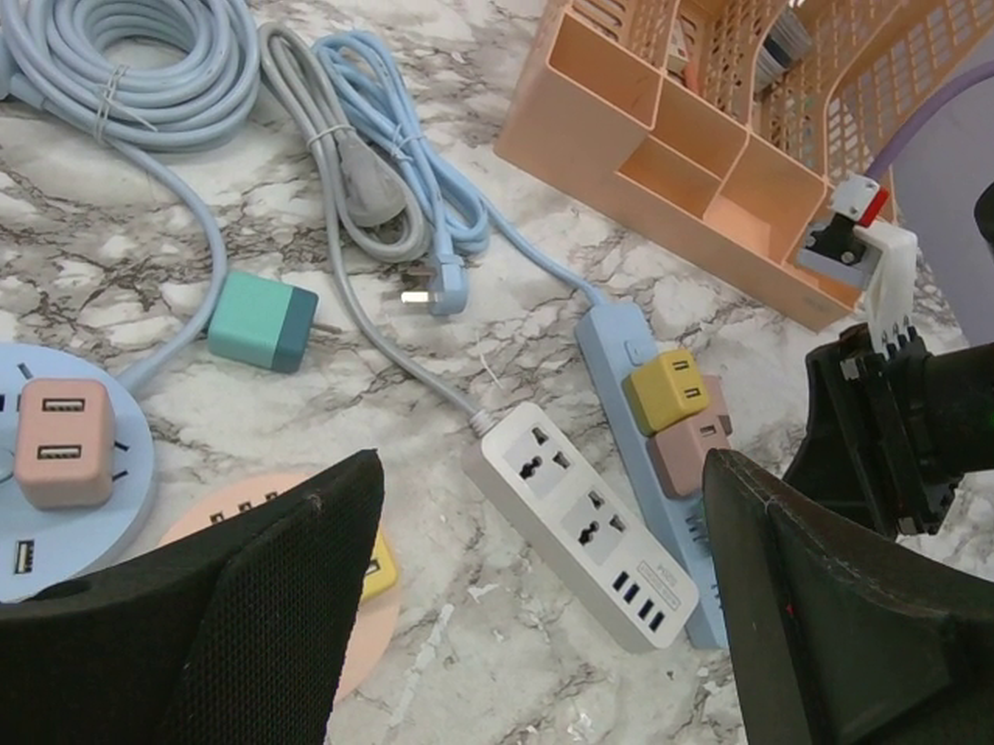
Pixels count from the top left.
If the white power strip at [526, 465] and the teal plug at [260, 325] exchange spots in this image, where does the teal plug sit relative to the white power strip, right or left? -> right
If this picture were rotated 180 degrees, would the white power strip end up to the left or right of the teal plug? -> left
If fog creeps into the image from the top edge, which of the teal plug or the white power strip is swallowed first? -> the teal plug
Trimming the picture strip by strip from its bottom, does the white power strip survive longer than the teal plug? -> no
